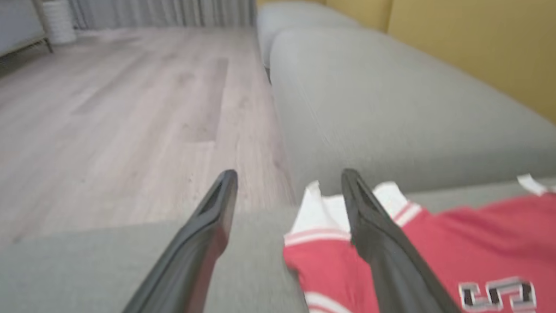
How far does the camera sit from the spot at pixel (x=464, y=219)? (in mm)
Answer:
264 millimetres.
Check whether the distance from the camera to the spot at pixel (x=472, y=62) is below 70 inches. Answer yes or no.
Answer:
Yes.
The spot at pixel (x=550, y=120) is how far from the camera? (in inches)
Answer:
23.1 inches.
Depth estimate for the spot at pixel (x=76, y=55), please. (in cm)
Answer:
213.3 centimetres.
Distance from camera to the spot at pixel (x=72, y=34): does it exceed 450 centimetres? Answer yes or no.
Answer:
No.
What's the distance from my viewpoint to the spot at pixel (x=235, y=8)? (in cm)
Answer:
305.1 centimetres.
